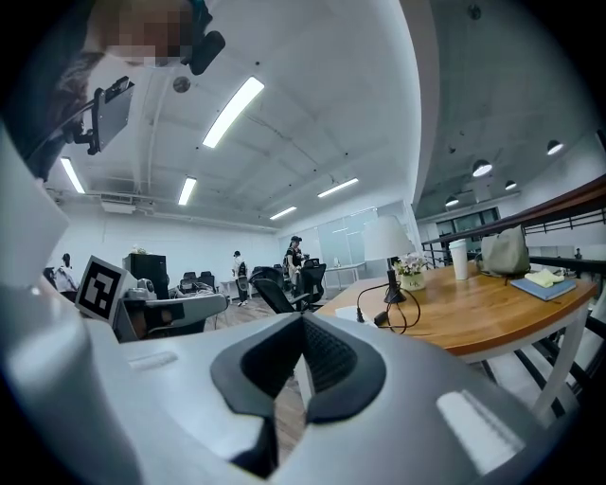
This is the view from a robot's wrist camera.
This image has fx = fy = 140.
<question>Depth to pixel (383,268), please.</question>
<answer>4.0 metres.</answer>
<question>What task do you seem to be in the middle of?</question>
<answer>Possibly tidying or arranging tabletop items</answer>
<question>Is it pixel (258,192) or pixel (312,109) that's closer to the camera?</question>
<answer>Pixel (312,109).</answer>
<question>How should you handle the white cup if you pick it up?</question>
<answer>Grip it gently and keep it upright</answer>
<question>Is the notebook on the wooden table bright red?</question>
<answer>No, the notebook-like item on the table is blue.</answer>
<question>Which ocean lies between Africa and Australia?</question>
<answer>The Indian Ocean lies between Africa and Australia.</answer>
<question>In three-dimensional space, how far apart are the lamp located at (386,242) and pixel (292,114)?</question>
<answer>3.0 metres.</answer>
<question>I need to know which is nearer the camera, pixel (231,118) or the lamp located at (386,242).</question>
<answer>The lamp located at (386,242).</answer>
